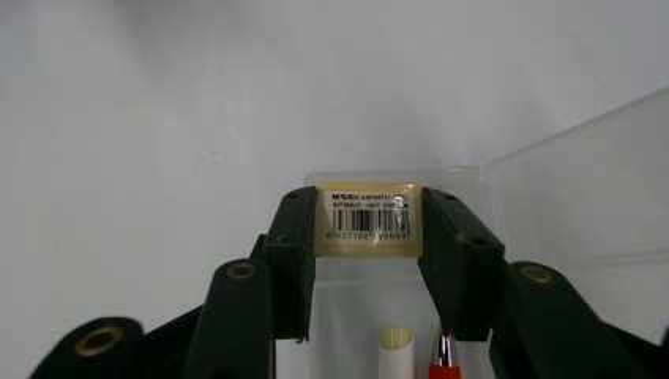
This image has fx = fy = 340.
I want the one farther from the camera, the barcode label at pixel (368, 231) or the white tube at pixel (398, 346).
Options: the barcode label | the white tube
the white tube

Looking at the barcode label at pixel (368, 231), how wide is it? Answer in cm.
1.3 centimeters

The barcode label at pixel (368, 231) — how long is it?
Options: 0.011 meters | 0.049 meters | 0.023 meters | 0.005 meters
0.023 meters

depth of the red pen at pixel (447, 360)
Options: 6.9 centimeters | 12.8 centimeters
12.8 centimeters

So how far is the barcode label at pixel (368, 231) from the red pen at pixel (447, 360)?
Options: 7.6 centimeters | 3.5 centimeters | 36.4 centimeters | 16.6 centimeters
7.6 centimeters

